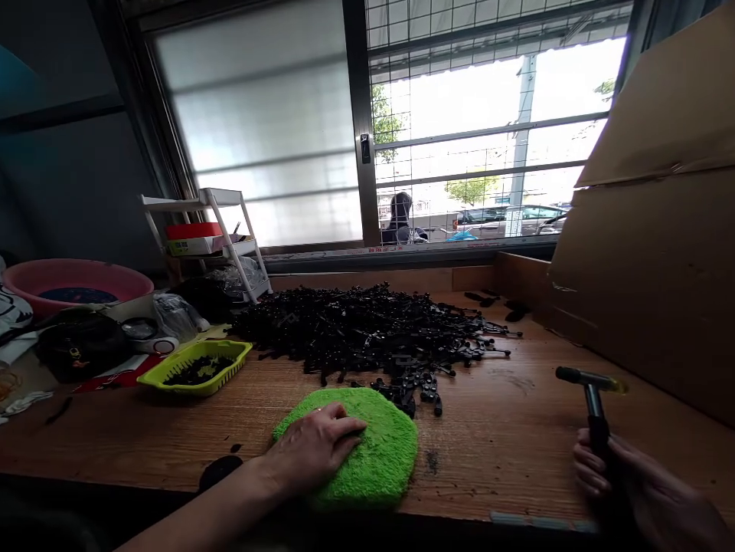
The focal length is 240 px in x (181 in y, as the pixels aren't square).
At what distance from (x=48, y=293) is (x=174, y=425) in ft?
2.911

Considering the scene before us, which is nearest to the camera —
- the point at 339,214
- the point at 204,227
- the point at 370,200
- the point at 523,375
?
the point at 523,375

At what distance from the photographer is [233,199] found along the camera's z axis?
31.55 inches

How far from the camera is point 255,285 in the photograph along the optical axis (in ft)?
2.845

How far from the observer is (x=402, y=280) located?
1011 millimetres

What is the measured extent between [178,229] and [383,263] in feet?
2.501

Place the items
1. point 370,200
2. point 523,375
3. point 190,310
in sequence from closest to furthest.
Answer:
1. point 523,375
2. point 190,310
3. point 370,200

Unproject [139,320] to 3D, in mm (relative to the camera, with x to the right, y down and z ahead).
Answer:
(-712, 186, 638)

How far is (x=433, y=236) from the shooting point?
1.991 meters

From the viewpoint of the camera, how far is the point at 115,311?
608 mm

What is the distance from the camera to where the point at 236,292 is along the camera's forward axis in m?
0.826

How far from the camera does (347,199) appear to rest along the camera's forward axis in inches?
39.72

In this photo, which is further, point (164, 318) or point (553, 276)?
point (553, 276)

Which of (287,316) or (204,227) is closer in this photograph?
(287,316)

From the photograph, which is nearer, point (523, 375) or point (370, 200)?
point (523, 375)

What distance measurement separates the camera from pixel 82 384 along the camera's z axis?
0.455m

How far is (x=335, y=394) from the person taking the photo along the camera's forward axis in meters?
0.408

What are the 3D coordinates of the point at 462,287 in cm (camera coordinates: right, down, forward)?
(36.9, 6.1, 104.3)

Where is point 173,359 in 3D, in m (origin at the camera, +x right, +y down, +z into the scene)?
(-0.447, 0.258, 0.485)

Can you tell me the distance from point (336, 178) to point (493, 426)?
104.0 centimetres

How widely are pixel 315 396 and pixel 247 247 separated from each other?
2.315 ft

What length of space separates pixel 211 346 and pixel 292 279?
485mm

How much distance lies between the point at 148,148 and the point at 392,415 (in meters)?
1.323
